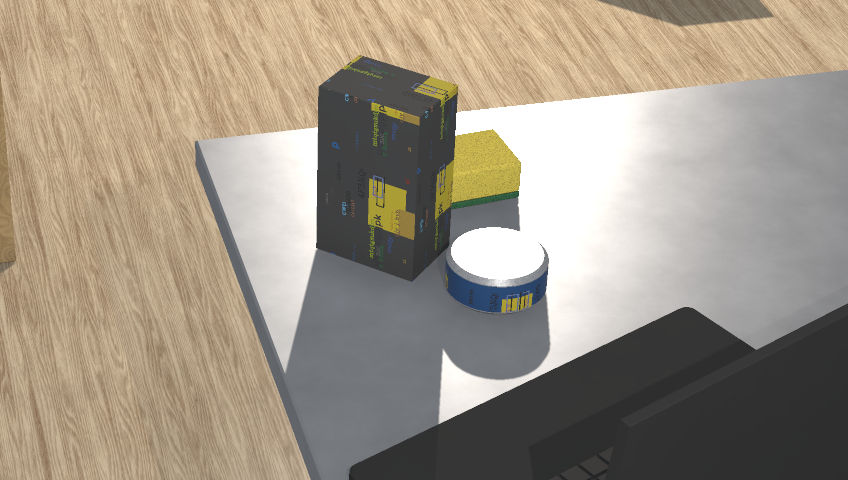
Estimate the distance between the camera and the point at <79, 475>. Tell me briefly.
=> I'd say 2.70 metres.
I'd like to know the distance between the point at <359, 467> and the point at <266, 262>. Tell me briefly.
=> Best guess: 0.29 metres.
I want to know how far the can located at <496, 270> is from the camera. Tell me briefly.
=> Roughly 1.66 metres from the viewpoint.
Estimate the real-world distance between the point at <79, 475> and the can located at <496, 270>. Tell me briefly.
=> That's roughly 1.20 metres.
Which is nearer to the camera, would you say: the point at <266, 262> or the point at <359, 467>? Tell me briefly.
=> The point at <359, 467> sits closer.
